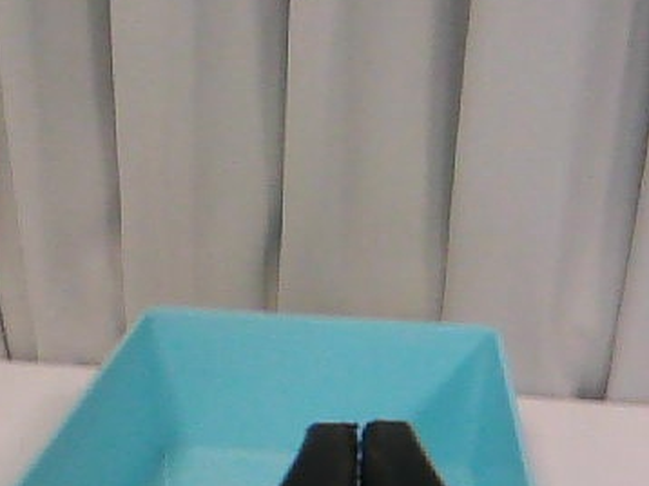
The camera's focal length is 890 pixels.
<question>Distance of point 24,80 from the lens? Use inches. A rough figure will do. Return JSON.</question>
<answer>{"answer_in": 26}</answer>
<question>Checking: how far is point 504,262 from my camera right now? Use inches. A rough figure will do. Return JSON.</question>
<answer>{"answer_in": 26}</answer>
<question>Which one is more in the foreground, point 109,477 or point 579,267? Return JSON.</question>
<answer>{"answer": "point 109,477"}</answer>
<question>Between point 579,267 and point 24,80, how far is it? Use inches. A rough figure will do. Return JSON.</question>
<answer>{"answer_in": 17}</answer>
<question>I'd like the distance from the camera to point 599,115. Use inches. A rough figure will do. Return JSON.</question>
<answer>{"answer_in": 24}</answer>
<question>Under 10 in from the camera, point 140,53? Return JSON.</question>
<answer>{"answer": false}</answer>
